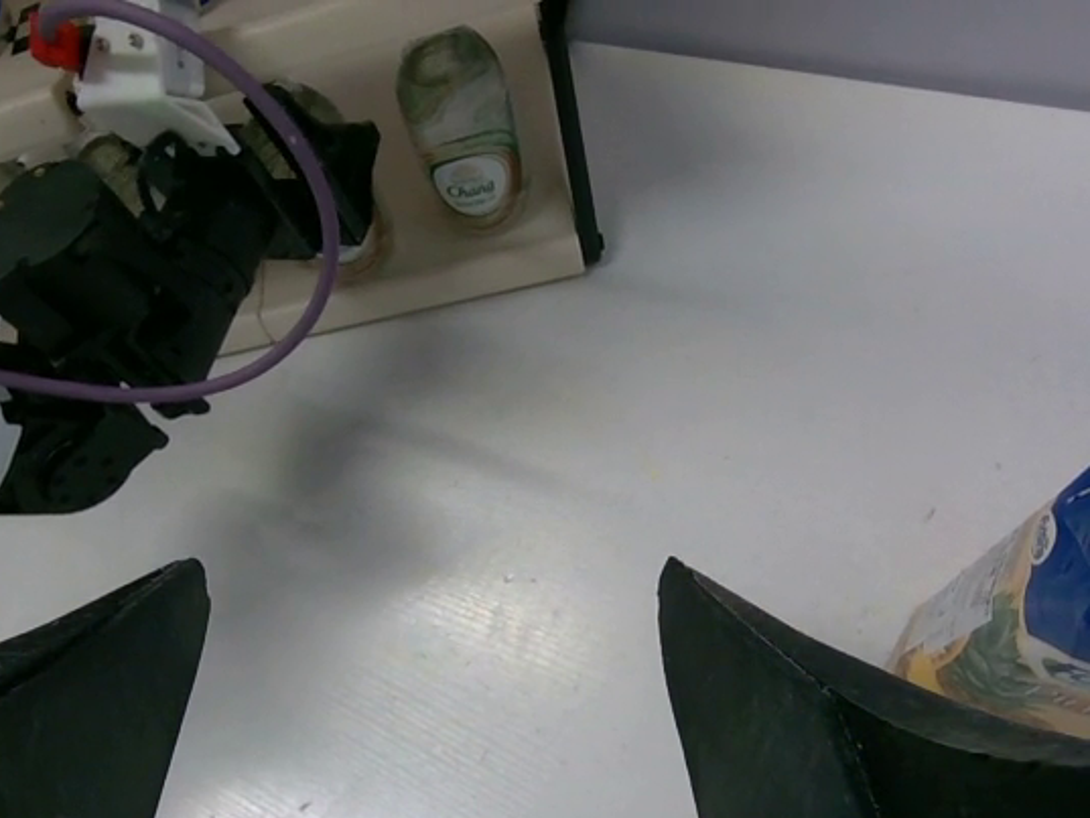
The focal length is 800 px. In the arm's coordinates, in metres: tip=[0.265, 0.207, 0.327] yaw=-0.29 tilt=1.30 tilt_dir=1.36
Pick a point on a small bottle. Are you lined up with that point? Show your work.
Small bottle: pixel (451, 90)
Where the gripper would land if lowered vertically: (604, 743)
Error right in the picture: about -0.047 m
Error up in the picture: about 0.338 m
Picture right, in the arm's axes = (cos(yaw), sin(yaw)) = (cos(-0.29), sin(-0.29)) = (0.958, -0.286)
Picture up, in the arm's axes = (-sin(yaw), cos(yaw)) = (0.286, 0.958)
Move = error right * picture right + error up * picture up = -0.047 * (0.958, -0.286) + 0.338 * (0.286, 0.958) = (0.052, 0.337) m
Target = tip + move = (0.265, 0.207) + (0.052, 0.337) = (0.317, 0.544) m
Length of the move = sqrt(0.052^2 + 0.337^2) = 0.341 m
Lined up (within 0.02 m)? 0.341 >= 0.02, so no
